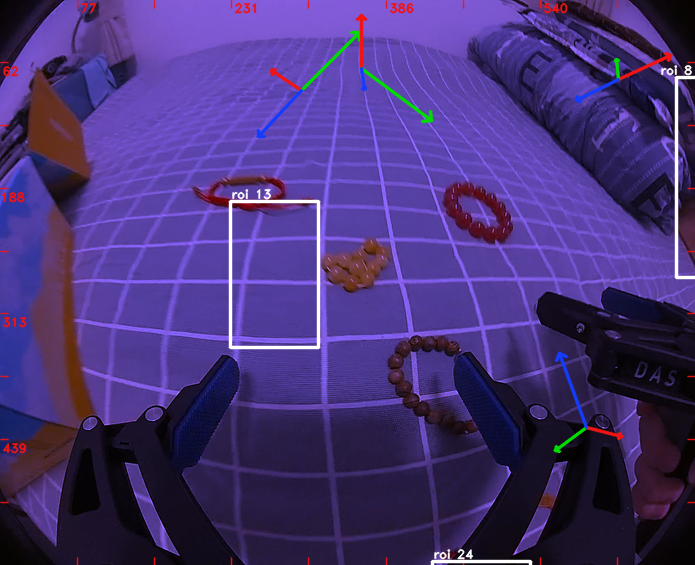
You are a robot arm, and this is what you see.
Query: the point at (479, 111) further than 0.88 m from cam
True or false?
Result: False.
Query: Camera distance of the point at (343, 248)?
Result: About 0.180 m.
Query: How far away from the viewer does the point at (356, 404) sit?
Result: About 0.127 m.
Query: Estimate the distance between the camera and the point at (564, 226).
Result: About 0.229 m.
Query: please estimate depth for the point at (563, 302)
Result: About 0.101 m.
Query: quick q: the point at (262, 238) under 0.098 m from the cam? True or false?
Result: False.
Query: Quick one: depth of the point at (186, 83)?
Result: About 0.497 m.
